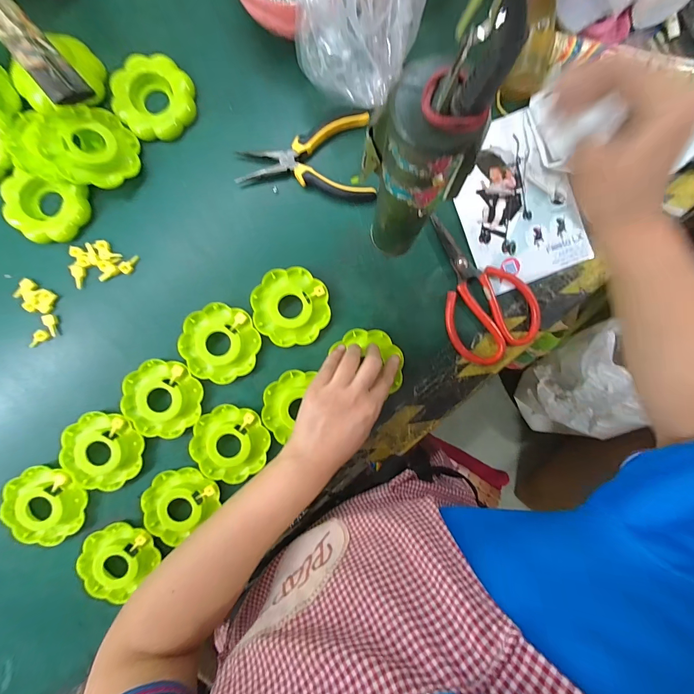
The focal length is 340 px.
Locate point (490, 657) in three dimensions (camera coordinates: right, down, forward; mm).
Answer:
(74, 161, 175)

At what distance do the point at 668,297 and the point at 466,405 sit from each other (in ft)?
3.006

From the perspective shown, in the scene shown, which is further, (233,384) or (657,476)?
(233,384)

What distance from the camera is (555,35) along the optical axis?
351 millimetres

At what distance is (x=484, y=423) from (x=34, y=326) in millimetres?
1123

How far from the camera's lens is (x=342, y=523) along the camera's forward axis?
12.09 inches

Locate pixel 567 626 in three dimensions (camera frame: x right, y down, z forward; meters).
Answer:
(0.114, 0.144, 0.173)

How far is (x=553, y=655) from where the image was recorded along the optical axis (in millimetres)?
164

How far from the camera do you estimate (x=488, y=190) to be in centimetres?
38.9

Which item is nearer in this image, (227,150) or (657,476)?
(657,476)

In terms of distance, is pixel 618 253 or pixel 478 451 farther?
pixel 478 451

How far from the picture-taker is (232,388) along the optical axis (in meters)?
0.383

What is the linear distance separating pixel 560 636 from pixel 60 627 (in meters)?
0.501

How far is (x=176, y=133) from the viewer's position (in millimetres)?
370

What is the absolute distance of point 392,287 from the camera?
1.293 feet

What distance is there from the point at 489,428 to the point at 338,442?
37.01 inches

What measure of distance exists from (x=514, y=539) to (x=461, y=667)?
0.275 ft

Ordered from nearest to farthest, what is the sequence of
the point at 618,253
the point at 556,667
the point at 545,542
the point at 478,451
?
the point at 556,667 → the point at 545,542 → the point at 618,253 → the point at 478,451

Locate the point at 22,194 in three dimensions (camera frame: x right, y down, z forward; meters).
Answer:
(-0.348, -0.163, 0.361)

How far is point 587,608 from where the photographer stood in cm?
17.7

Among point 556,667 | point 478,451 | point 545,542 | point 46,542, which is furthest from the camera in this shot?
point 478,451

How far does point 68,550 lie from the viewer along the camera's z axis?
14.59 inches

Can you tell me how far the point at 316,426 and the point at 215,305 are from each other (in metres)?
0.177
